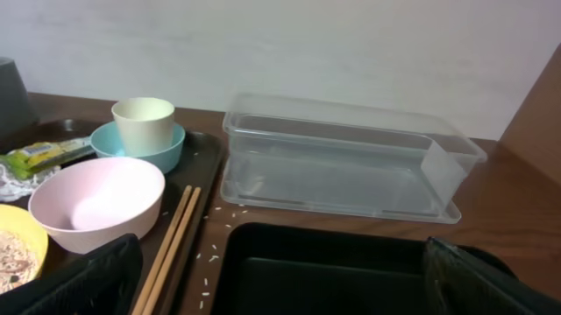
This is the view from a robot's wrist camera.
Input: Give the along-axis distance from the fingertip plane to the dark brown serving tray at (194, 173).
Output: 28.2 cm.
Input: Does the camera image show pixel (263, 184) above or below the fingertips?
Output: Above.
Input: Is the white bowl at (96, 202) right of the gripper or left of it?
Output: Left.
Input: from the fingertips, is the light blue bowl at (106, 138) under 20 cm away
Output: No.
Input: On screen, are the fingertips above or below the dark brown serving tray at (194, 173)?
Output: Below.
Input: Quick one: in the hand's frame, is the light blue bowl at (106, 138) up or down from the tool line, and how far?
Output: Down 6.7 cm.
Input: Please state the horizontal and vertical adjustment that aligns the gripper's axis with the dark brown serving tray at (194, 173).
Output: Left 12.0 cm, down 11.8 cm.
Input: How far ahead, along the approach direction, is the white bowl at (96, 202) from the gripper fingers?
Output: 19.3 cm.
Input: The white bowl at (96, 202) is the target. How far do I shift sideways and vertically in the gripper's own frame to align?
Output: Left 20.4 cm, down 10.8 cm.
